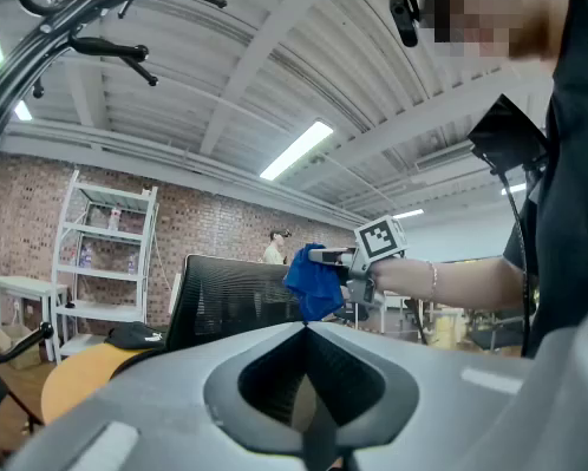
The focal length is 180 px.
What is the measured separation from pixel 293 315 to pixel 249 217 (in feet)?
9.559

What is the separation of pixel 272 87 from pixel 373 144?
1444 millimetres

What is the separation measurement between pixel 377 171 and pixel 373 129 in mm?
1097

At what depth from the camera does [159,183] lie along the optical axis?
90.00 inches

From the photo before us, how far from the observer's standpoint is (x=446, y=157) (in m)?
2.044

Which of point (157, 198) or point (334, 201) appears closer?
point (157, 198)

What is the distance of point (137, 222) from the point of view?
2.038 metres

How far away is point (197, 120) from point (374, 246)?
2688 millimetres

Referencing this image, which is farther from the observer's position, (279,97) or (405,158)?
(405,158)

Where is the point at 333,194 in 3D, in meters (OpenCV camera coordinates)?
(0.871, -0.914, 3.821)

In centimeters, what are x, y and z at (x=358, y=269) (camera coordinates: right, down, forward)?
(11.2, 6.0, 29.7)

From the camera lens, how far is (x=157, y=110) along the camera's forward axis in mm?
1694

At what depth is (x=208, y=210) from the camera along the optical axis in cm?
270.9

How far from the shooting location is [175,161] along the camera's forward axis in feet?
7.173

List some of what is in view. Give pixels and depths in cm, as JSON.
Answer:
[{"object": "cloth", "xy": [312, 279], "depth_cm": 36.5}]

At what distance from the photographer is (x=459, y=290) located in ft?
0.697

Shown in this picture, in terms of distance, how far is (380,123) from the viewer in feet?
6.424

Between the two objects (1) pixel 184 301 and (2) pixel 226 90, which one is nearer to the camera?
(1) pixel 184 301
